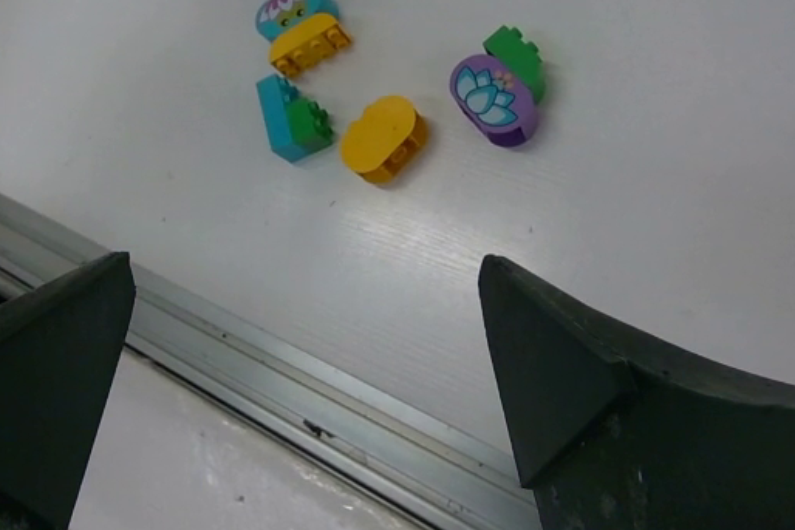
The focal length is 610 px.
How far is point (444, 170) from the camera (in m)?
0.431
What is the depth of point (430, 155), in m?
0.439
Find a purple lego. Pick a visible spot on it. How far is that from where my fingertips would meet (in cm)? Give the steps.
Where the fingertips would meet: pixel (303, 268), depth ≈ 14.9 cm
Purple lego: pixel (491, 95), depth ≈ 39.6 cm
Forward = object depth − fingertip depth = 39.6 − 14.9 = 24.7 cm
Right of the fingertips ≈ 11.3 cm
Down from the fingertips ≈ -8.1 cm
Total distance = √(forward² + right² + down²) = √(24.7² + 11.3² + (-8.1)²) = 28.3 cm
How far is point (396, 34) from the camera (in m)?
0.476
